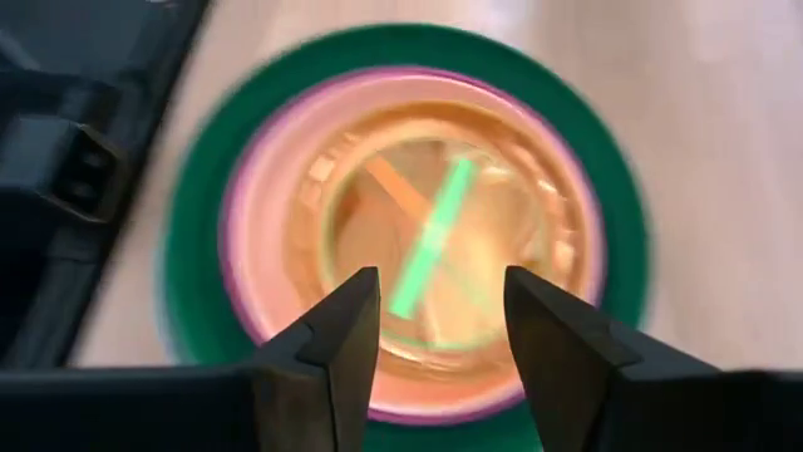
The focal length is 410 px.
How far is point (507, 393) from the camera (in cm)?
16.4
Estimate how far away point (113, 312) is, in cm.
21.4
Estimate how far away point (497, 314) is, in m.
0.198
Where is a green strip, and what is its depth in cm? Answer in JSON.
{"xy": [432, 239], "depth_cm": 21.1}
